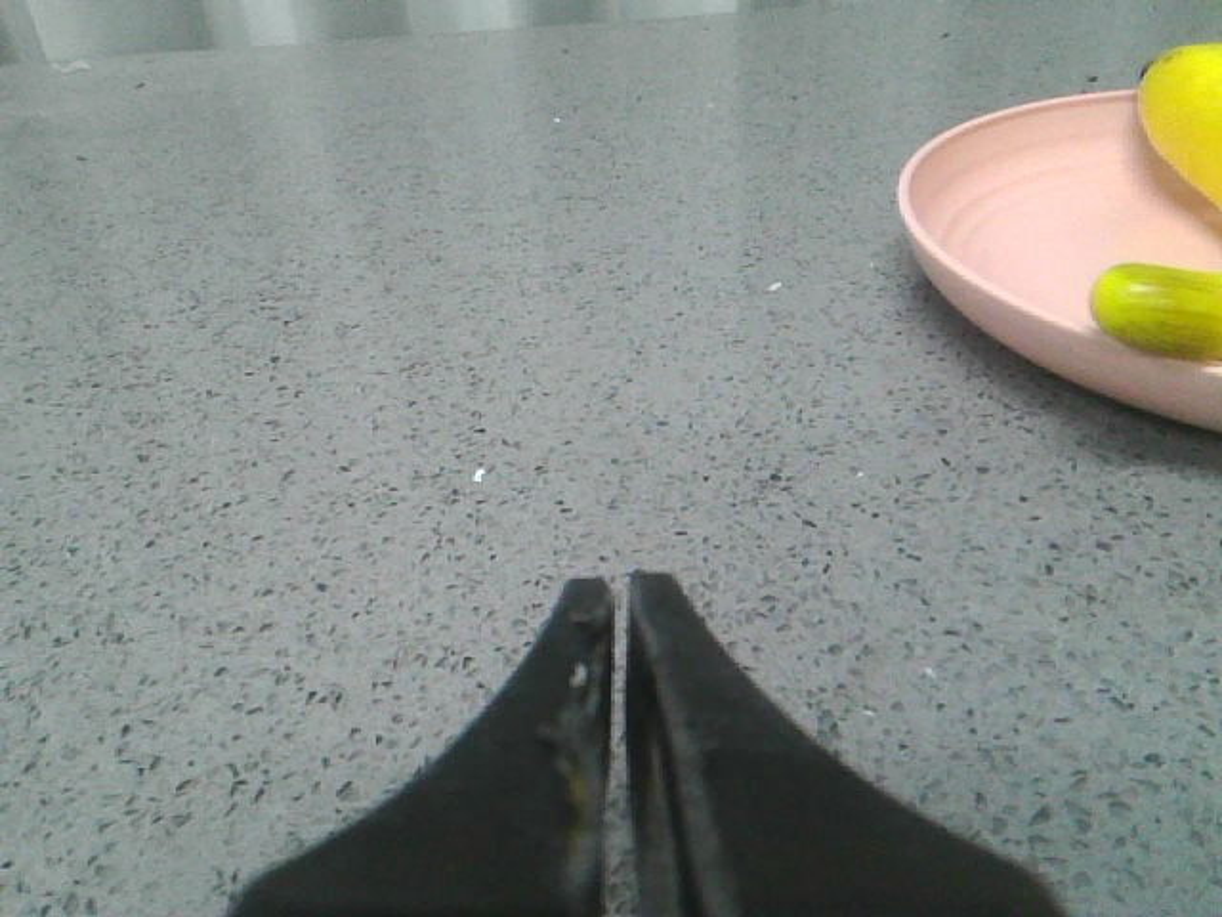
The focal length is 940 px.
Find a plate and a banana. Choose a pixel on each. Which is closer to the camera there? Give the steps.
Plate: pixel (1012, 213), depth ≈ 30.6 cm
Banana: pixel (1159, 308), depth ≈ 18.3 cm
Depths: 18.3 < 30.6
Answer: banana
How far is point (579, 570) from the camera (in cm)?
19.4
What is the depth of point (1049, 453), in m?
0.216
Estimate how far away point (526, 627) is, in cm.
18.2
